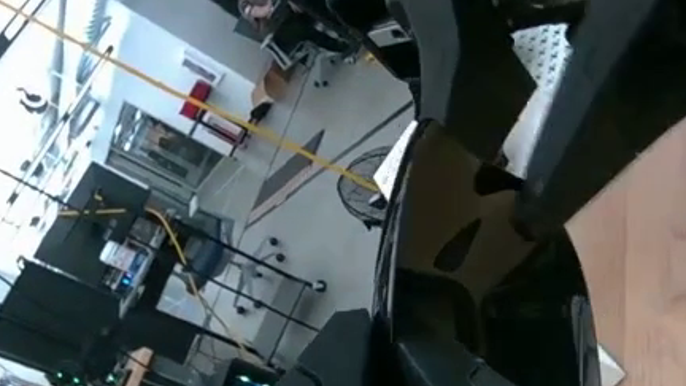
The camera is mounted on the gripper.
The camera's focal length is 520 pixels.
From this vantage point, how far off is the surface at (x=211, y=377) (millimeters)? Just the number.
2406
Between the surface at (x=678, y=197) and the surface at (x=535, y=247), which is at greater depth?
surface at (x=678, y=197)
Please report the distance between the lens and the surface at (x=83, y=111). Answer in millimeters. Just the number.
4229
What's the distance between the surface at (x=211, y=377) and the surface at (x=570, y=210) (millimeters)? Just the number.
2541
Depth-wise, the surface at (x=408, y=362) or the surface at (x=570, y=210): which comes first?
surface at (x=408, y=362)
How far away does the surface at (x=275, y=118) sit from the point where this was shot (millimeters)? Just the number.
5901
